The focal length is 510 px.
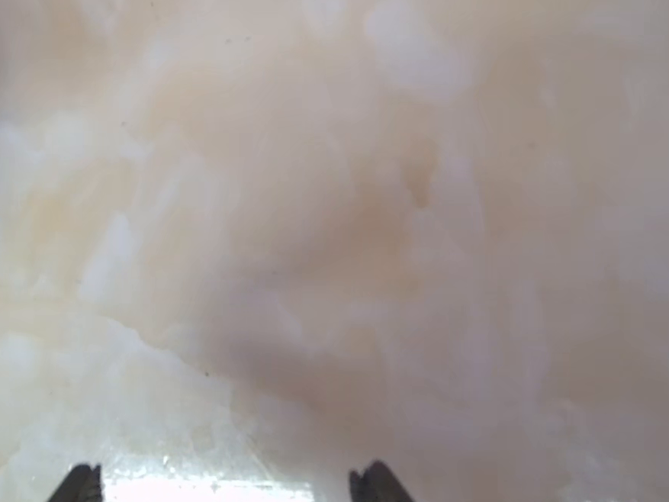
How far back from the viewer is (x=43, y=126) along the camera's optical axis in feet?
0.409

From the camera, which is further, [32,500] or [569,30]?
[32,500]

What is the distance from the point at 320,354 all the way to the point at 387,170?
0.042 meters

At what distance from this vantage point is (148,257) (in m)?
0.124

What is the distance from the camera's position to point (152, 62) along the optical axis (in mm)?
120

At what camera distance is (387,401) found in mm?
120

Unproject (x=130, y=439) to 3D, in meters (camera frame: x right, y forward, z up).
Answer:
(-0.053, 0.129, -0.045)

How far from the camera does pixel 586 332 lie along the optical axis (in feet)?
0.375

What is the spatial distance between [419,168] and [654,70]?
0.044 m

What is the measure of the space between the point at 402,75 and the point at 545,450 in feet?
0.251

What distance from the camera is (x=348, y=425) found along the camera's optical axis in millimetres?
122

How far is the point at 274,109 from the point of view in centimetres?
11.7

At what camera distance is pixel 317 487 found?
0.407 ft

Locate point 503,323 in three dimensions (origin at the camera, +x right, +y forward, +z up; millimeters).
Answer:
(32, 116, -13)

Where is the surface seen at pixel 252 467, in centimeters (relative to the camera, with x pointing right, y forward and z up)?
(-2.1, 12.6, -4.8)

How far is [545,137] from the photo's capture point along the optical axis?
11.2 cm

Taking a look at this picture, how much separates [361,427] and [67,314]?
0.259ft

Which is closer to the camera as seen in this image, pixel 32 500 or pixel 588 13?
pixel 588 13

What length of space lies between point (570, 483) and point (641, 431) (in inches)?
0.63
